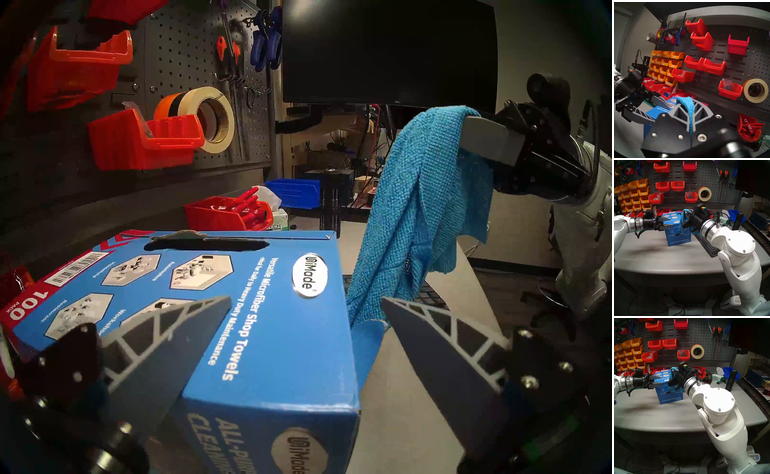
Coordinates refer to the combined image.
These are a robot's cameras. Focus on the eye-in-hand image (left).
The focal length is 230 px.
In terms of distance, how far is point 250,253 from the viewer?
174mm

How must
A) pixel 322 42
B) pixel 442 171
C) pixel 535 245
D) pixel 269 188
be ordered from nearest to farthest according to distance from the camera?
pixel 442 171, pixel 322 42, pixel 269 188, pixel 535 245

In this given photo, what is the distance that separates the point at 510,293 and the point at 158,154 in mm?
2705

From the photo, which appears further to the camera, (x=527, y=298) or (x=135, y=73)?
(x=527, y=298)

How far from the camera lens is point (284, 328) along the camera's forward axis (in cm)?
10.0

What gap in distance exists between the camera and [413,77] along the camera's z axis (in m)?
0.546

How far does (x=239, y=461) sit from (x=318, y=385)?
0.179ft

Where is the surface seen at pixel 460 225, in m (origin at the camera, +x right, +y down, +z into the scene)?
(0.127, -0.011, 0.180)

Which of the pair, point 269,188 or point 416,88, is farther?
point 269,188

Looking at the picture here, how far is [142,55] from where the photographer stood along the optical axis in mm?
339

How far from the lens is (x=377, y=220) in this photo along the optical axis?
0.164m

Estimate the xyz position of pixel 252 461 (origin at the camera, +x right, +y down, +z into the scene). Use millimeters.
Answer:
(-22, 93, 81)

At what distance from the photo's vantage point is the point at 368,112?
3.871 ft

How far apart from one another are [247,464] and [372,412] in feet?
0.657

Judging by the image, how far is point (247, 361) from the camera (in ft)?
0.277

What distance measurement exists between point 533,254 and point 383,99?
273.3cm

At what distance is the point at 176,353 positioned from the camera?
7.0cm
